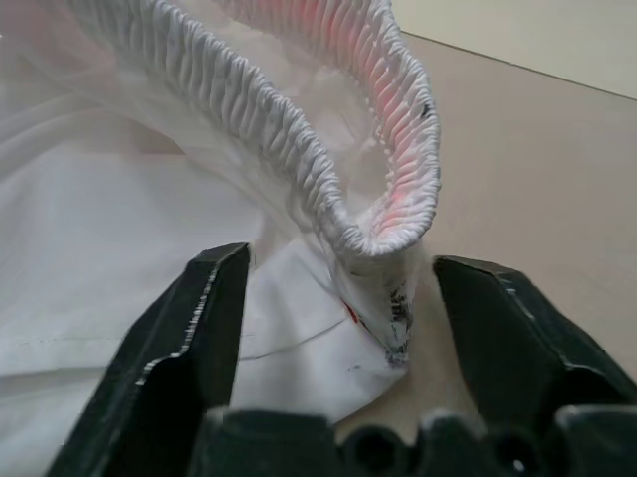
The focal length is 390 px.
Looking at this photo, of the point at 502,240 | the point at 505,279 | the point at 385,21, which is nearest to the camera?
the point at 505,279

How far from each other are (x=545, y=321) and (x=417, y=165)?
0.147ft

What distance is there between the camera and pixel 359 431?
0.206 ft

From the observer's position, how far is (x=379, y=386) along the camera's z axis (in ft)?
0.329

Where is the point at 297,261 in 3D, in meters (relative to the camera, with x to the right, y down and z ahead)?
(-0.005, 0.008, 0.123)

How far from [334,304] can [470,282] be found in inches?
1.65

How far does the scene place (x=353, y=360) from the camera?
10.4 centimetres

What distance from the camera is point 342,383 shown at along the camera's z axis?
0.336 ft

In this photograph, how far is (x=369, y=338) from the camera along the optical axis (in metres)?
0.106

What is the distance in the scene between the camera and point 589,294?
12.2 cm

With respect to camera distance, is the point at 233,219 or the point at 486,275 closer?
the point at 486,275

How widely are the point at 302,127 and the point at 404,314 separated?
5.2 centimetres

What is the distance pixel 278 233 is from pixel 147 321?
70 millimetres

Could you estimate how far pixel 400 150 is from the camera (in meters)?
0.102

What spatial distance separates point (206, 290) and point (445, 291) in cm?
5.2

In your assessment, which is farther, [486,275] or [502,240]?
[502,240]

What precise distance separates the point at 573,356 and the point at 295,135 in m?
0.065

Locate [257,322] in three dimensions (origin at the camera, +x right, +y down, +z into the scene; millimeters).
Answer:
(-17, 26, 115)

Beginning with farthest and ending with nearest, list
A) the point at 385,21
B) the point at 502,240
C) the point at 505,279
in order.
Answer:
the point at 502,240 → the point at 385,21 → the point at 505,279

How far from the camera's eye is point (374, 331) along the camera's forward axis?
104 millimetres

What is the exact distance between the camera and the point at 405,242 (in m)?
0.083

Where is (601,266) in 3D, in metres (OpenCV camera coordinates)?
(0.095, 0.011, 0.130)

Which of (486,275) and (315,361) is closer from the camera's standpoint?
(486,275)
